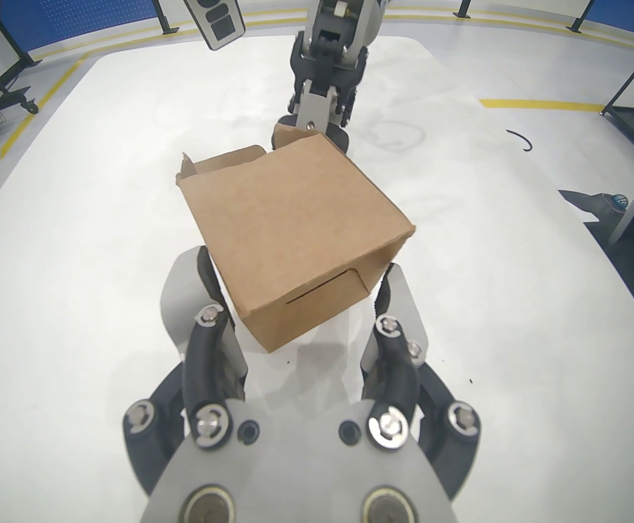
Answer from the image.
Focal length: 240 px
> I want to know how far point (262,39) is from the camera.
40.3 centimeters
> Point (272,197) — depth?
10.4 centimeters
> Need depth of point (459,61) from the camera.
163.7 centimeters
